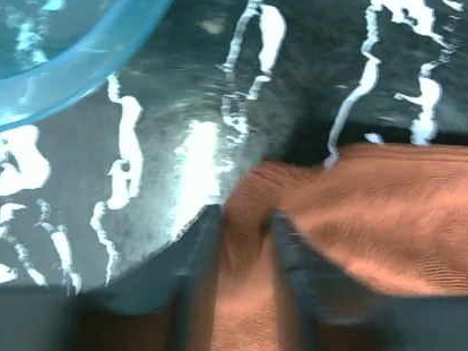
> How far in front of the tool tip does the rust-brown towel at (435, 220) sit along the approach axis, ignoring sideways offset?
0.8 in
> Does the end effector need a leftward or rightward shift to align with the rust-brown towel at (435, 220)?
Right
